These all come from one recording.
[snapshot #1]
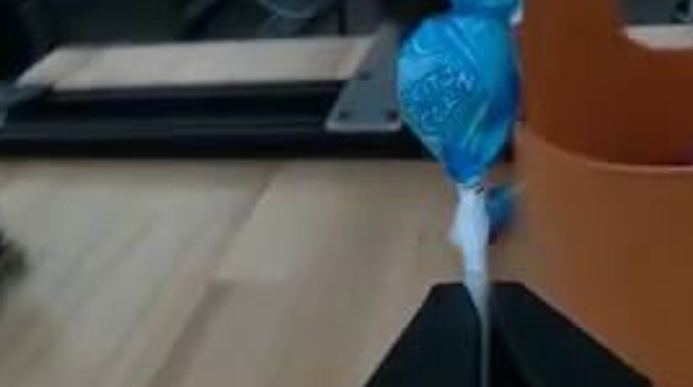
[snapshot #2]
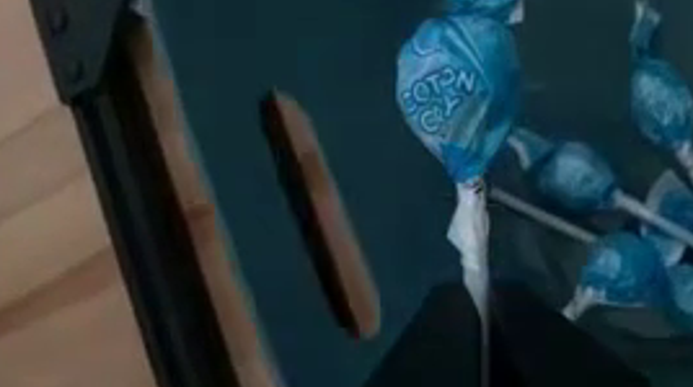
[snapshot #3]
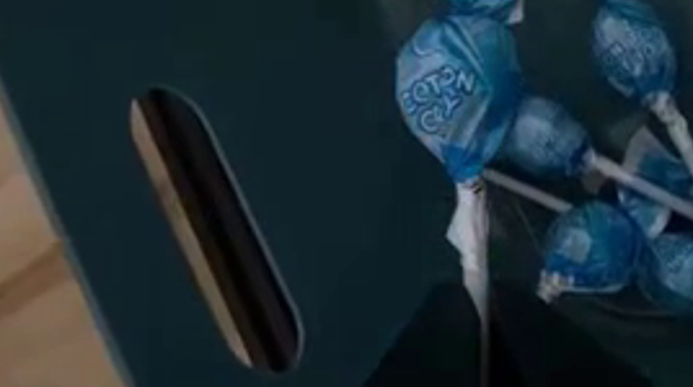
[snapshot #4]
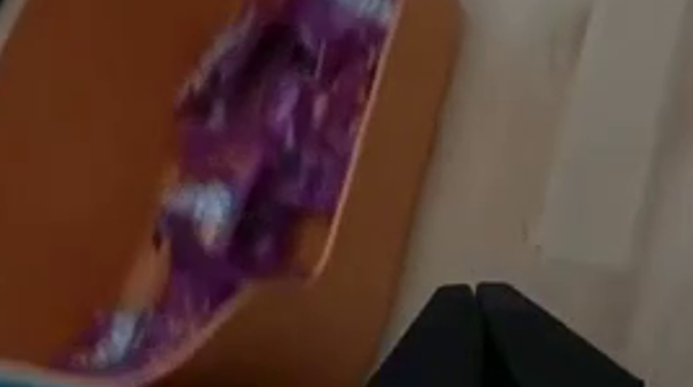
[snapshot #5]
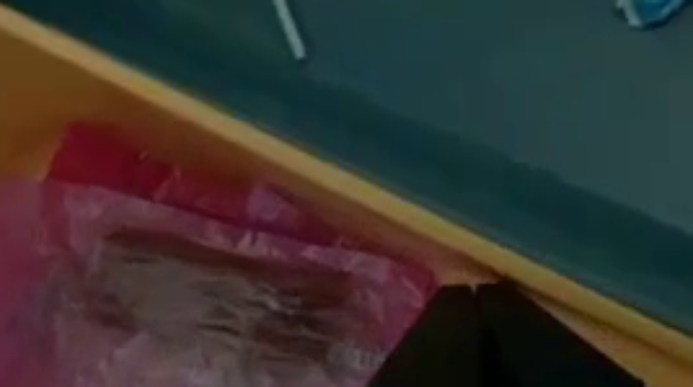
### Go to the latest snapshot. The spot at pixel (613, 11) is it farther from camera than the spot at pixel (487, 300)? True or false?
True

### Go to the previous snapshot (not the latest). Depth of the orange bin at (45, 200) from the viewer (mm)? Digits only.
403

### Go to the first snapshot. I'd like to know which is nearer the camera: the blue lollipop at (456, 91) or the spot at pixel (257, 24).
blue lollipop at (456, 91)

